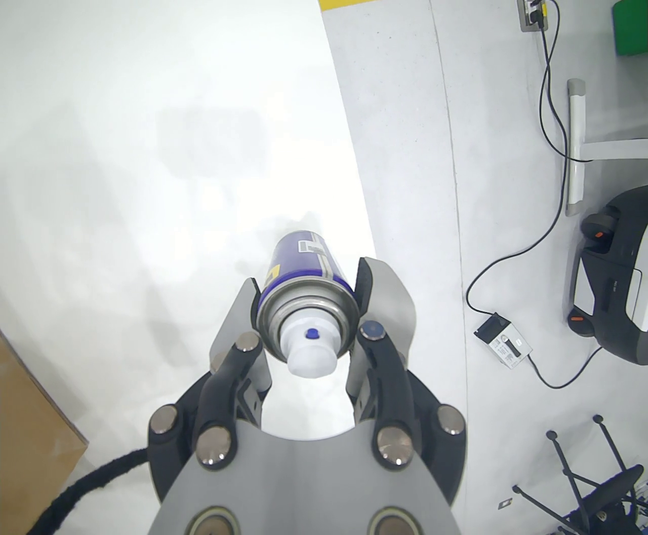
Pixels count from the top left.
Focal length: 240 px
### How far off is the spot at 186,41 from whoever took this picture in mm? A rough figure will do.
141 mm

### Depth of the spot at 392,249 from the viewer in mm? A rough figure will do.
822 mm

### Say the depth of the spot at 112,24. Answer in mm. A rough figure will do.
132 mm

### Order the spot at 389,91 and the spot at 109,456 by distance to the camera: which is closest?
The spot at 109,456

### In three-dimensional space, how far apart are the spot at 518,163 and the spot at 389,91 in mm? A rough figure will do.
511 mm

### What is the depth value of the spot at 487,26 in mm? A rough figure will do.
643 mm

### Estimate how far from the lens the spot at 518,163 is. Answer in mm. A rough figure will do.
781 mm

